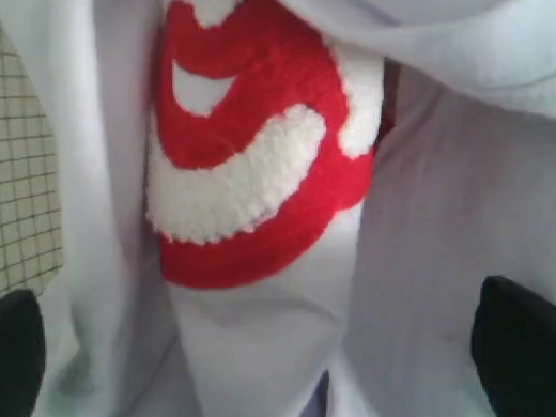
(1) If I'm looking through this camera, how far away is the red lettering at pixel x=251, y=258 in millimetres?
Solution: 111
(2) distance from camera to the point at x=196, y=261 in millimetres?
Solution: 115
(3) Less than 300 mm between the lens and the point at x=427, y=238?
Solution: yep
